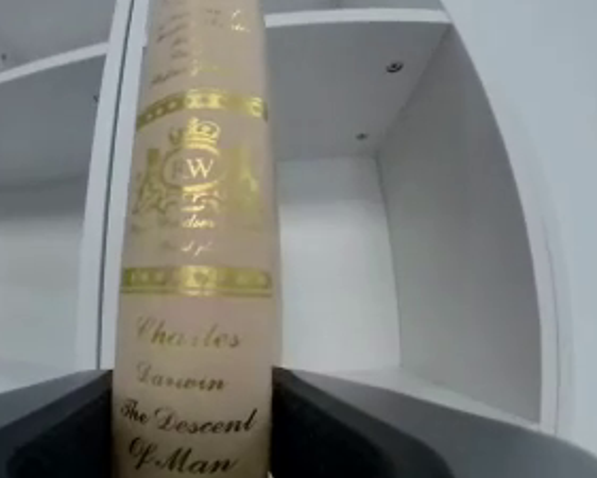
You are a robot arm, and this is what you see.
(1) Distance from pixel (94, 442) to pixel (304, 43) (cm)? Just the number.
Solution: 28.9
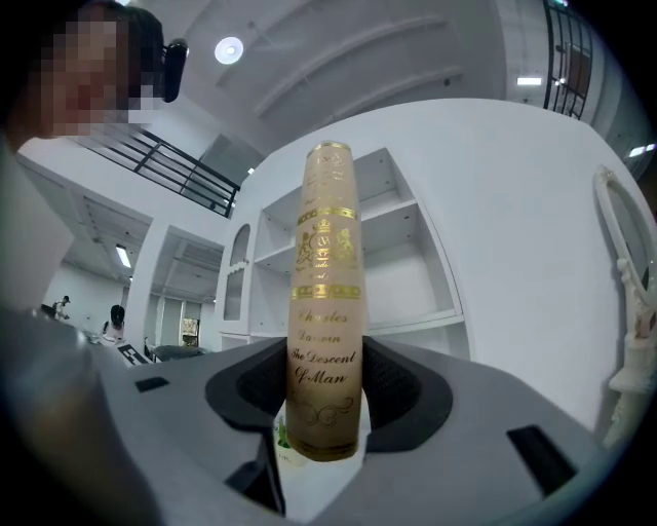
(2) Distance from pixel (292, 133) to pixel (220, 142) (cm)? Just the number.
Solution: 175.9
